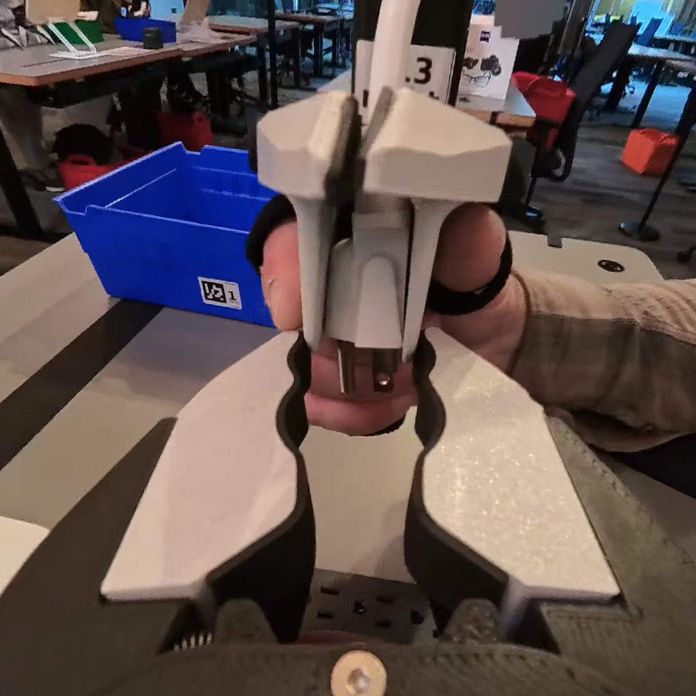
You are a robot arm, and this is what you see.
(1) From the camera, how far is the blue bin at (170, 224) in inches? A rough figure will do.
Solution: 15 in
(2) Could you estimate how far the grey desk at (18, 357) is from the camera in inches? A rough figure will do.
Solution: 16 in
(3) Checking: how far is point (399, 541) from my camera right now in inches? A rough figure will do.
Solution: 11 in
(4) Tell me which of the black power strip at (367, 609) and point (584, 188) is more distant from the lens.
Solution: Point (584, 188)
(5) Check the photo: how much farther is the white plug at (367, 293) than point (612, 634) in inches? A rough figure will do.
Solution: 2 in
(6) Camera-to-point (127, 117) range in inches? A rough figure will do.
Solution: 113 in
(7) Please compare point (407, 480) and point (397, 152) and say which is nearer to the camera.
Solution: Point (397, 152)
(8) How far does point (317, 361) lie from the point of view of this shot in inches? A rough figure will do.
Solution: 6 in
